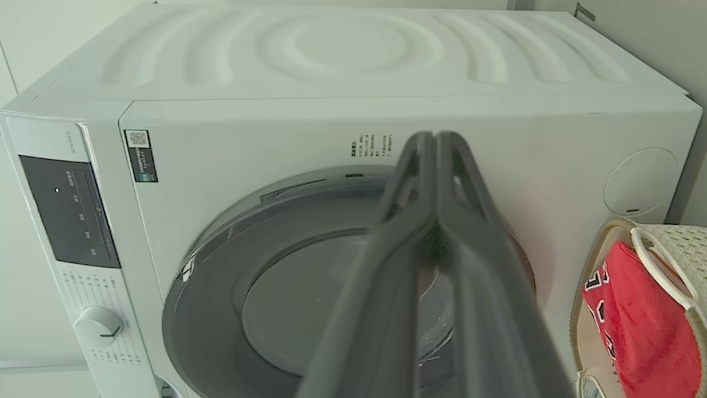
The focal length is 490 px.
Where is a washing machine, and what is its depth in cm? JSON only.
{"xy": [207, 136], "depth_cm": 54.0}
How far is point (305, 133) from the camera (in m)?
0.545
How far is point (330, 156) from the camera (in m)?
0.554
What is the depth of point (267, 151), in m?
0.550
